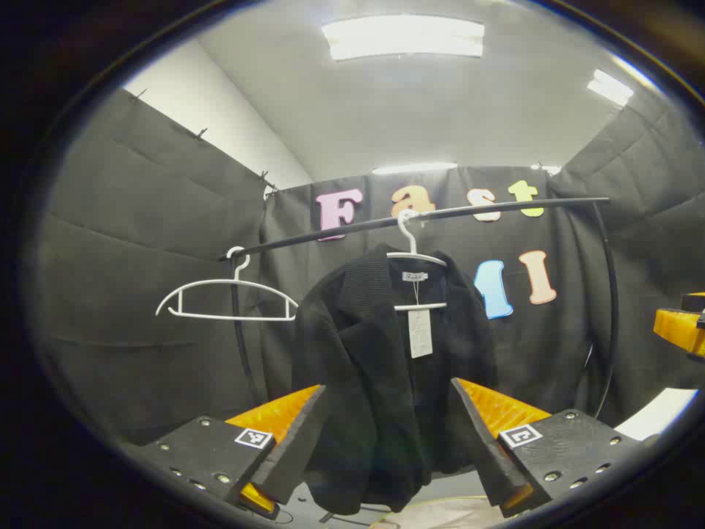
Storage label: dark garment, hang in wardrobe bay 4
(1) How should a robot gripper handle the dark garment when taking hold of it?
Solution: Grip the fabric gently and avoid pulling on the paper tag so that nothing tears or stretches.
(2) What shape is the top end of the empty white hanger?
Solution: It is curved into a hook.
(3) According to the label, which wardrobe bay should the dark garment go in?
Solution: Bay 4
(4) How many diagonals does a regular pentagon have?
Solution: A regular pentagon has five diagonals.
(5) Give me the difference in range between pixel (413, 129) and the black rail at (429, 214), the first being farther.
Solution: 179.5 cm.
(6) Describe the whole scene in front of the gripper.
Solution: A dark garment with a tag hangs from a black rail, next to an empty white hanger. Colourful letters are fixed to the black fabric backdrop, and bright lights shine from the ceiling. Two black and orange gripper jaws reach in from the bottom.
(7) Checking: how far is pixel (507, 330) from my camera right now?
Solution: 83.6 cm.
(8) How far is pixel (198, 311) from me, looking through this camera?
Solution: 86.3 cm.
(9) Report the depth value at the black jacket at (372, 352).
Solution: 30.1 cm.
